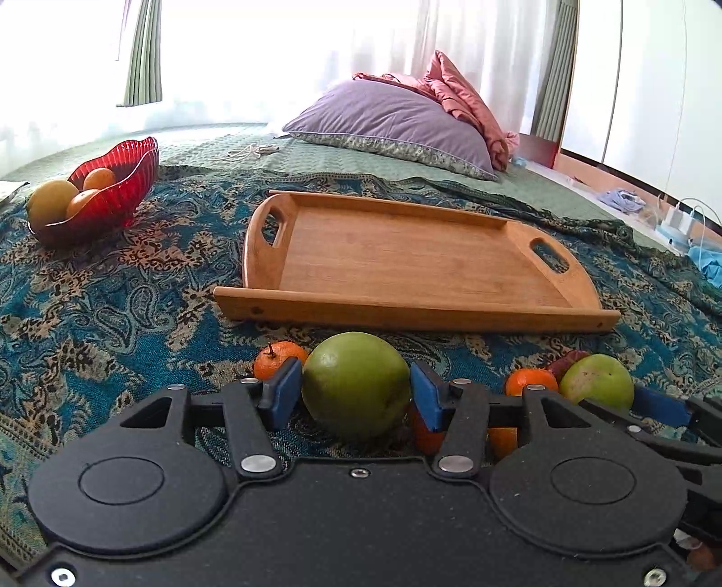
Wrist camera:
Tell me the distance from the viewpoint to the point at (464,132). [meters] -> 0.938 meters
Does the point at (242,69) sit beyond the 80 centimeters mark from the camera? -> yes
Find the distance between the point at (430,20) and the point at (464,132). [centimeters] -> 92.4 centimeters
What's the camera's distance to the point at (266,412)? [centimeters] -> 9.3 centimeters
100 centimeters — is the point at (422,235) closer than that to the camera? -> yes
